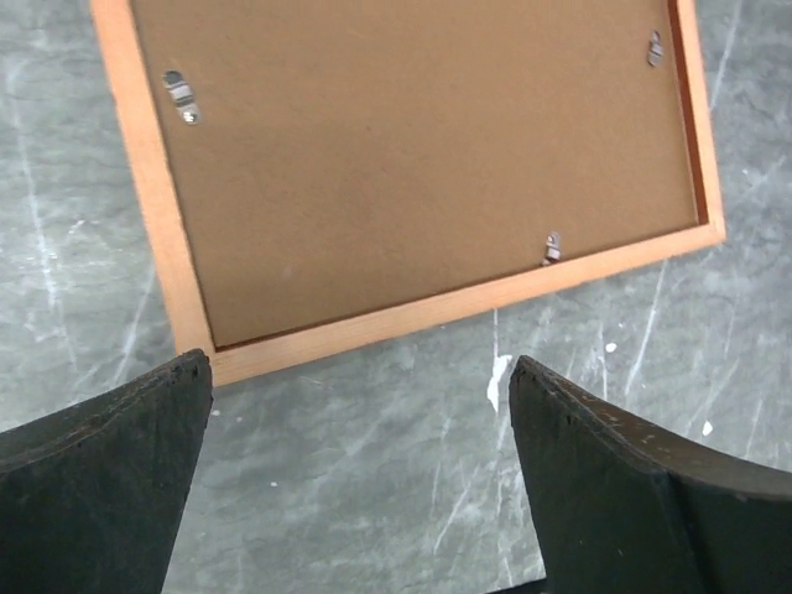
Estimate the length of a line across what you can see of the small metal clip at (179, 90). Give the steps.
Real span ≈ 2.3 cm
Edges: (169, 70), (195, 122)
Span in pixels = sqrt((195 - 169)^2 + (122 - 70)^2) = 58 px
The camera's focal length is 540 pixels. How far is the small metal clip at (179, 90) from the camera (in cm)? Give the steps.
Depth = focal length * real span / span in pixels = 540 * 2.3 / 58 = 21.4 cm
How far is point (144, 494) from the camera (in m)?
0.11
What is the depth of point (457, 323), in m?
0.29
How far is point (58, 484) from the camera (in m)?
0.08
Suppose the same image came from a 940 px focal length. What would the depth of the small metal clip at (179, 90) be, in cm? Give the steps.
Depth = focal length * real span / span in pixels = 940 * 2.3 / 58 = 37.3 cm
